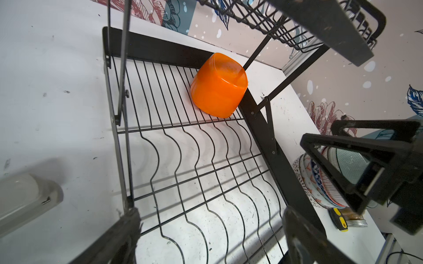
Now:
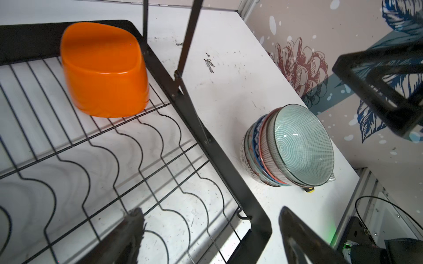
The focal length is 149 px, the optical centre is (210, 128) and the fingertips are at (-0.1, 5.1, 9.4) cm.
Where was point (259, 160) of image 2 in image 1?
[316, 178]
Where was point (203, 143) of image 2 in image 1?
[266, 155]
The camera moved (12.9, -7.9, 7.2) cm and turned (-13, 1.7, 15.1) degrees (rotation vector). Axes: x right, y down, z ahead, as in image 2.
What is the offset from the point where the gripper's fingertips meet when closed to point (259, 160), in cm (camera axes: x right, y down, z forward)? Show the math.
Match in image 1: (316, 178)
Lens distortion: small
Corrected for the turn = (316, 178) rotated by (13, -1.7, -15.1) degrees = (311, 115)
Shift in x = 311 − 259 = 52 px
Pixels from centre = 311 − 210 = 101 px
Depth = (focal length × move right − pixels from centre × move ahead) / shift = (149 × 12.9 − 101 × 7.2) / 52 = (1922.1 − 727.2) / 52 = 1194.9 / 52 = 23.0 cm
Right of the camera ≈ 7.5 cm
Down from the camera ≈ 4.6 cm
From the fingertips = (right, down, depth) − fingertips = (7.5, 4.6, 23.0) − (-0.1, 5.1, 9.4) = (7.6, -0.5, 13.6) cm
If I closed now, would that point be between the fingertips? no
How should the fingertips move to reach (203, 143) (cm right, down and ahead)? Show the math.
Match in image 1: (266, 155)
Lens distortion: small
Corrected for the turn = (266, 155) rotated by (13, -1.7, -15.1) degrees = (261, 107)
Shift in x = 261 − 203 = 58 px
Pixels from centre = 261 − 210 = 51 px
Depth = (focal length × move right − pixels from centre × move ahead) / shift = (149 × 12.9 − 51 × 7.2) / 58 = (1922.1 − 367.2) / 58 = 1554.9 / 58 = 26.8 cm
Right of the camera ≈ -1.4 cm
Down from the camera ≈ 2.6 cm
From the fingertips = (right, down, depth) − fingertips = (-1.4, 2.6, 26.8) − (-0.1, 5.1, 9.4) = (-1.3, -2.5, 17.4) cm
If I closed now, would that point be between the fingertips? no
